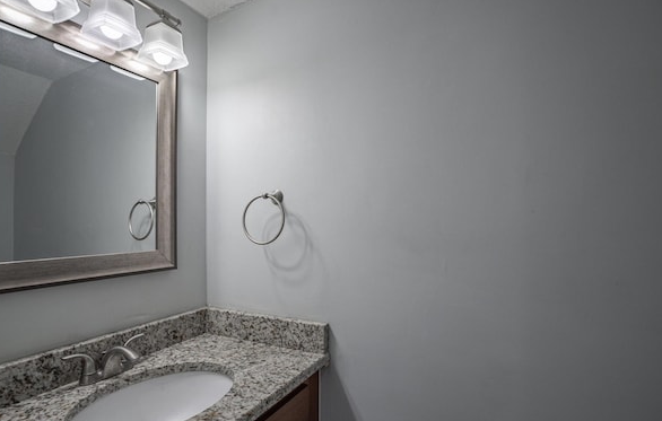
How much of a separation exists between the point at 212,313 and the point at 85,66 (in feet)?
3.56

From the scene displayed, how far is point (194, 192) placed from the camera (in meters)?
1.53

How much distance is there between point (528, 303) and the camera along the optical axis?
1002 mm

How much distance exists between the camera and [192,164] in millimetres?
1520

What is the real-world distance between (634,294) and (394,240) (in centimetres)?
67

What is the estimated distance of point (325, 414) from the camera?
1279 mm

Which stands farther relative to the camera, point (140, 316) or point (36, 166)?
point (140, 316)

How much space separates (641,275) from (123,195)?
1670 mm

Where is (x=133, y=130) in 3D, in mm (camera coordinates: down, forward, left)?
(-315, 1301, 774)

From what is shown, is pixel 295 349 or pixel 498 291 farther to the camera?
pixel 295 349

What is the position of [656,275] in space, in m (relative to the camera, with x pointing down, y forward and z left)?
(0.17, 0.87, -0.86)

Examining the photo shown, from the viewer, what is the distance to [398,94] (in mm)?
1186

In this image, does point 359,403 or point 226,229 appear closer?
point 359,403

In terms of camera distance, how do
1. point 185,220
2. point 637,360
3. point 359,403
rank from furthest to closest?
point 185,220
point 359,403
point 637,360

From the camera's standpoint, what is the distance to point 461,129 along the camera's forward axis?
109 centimetres

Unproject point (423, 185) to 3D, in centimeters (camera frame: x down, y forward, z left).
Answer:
(-9, 115, -32)

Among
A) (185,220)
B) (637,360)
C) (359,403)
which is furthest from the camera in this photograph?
(185,220)

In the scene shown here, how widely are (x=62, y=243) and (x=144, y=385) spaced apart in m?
0.54

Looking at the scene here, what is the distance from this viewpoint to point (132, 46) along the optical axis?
1209mm

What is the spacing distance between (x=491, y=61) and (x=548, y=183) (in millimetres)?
422

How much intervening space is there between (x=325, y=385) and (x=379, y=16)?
4.63 feet

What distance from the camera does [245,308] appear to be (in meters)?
1.47

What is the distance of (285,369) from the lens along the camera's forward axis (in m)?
1.14
